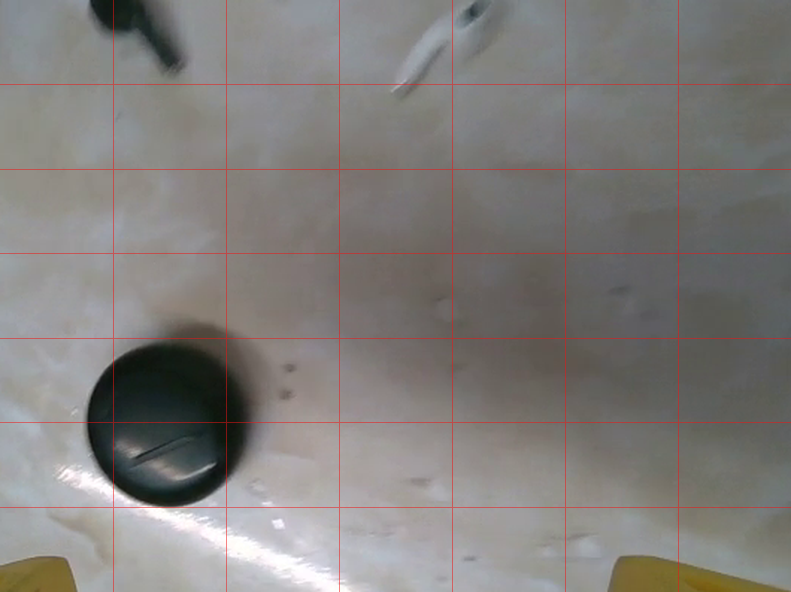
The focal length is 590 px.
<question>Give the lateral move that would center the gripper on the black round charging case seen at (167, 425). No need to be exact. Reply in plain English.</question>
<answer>Roughly 50 mm left for the black round charging case seen at (167, 425).</answer>
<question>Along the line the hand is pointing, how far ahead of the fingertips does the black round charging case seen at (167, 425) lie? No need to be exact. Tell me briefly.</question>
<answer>76 mm ahead.</answer>
